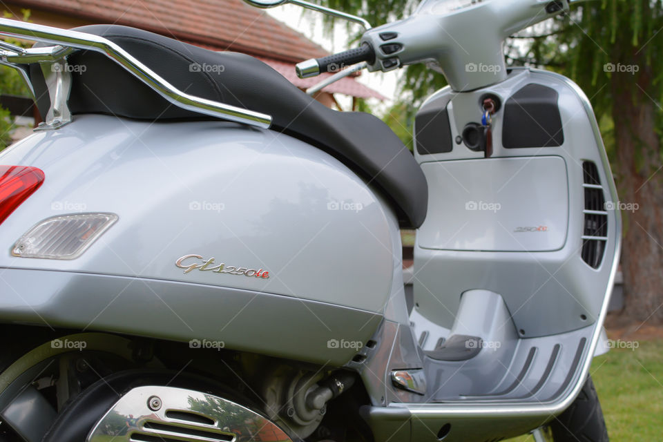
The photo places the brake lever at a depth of 1.7 metres.
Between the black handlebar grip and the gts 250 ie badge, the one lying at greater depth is the black handlebar grip.
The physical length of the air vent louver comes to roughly 0.2 metres.
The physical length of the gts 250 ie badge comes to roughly 0.1 metres.
